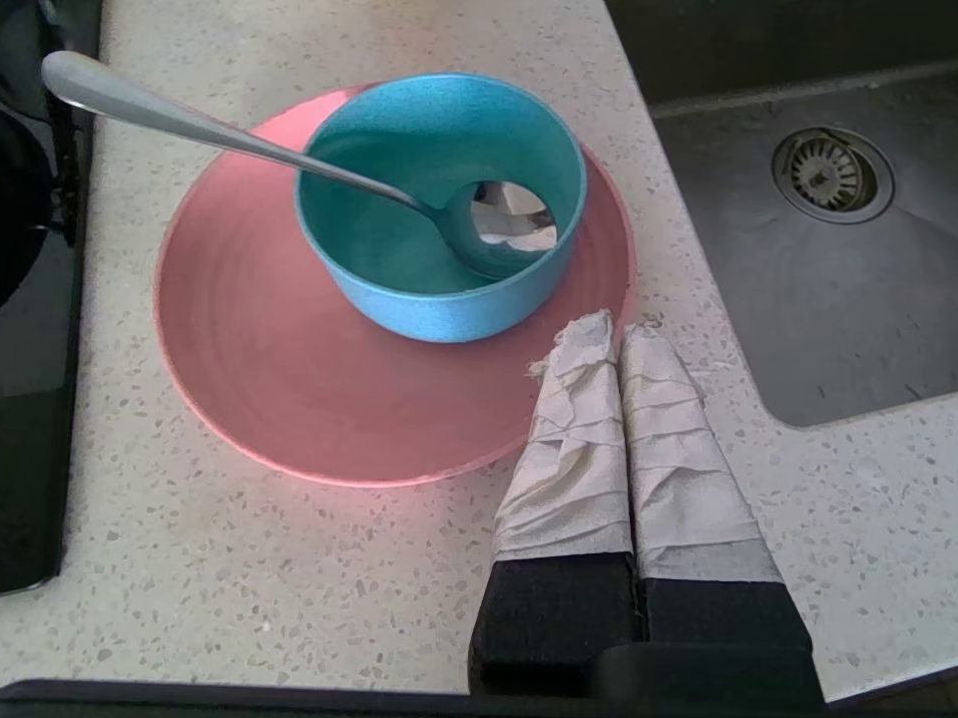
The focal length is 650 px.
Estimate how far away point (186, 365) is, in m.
0.252
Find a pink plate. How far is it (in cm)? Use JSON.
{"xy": [254, 379], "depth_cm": 26.4}
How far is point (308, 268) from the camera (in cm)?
29.3
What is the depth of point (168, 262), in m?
0.265
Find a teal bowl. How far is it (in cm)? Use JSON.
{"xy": [434, 299], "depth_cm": 24.1}
